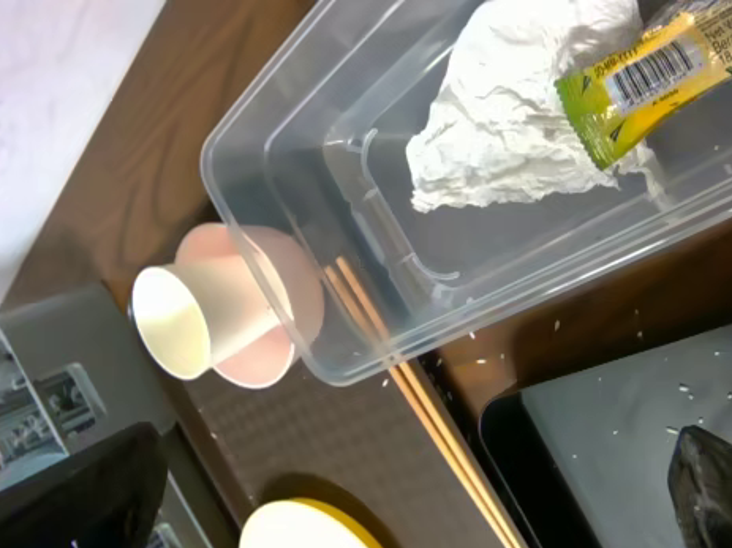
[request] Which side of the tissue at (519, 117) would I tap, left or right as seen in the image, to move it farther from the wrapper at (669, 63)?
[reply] right
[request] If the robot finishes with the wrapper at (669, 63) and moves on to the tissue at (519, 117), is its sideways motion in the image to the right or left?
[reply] left
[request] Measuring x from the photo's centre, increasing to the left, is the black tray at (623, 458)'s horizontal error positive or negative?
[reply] negative
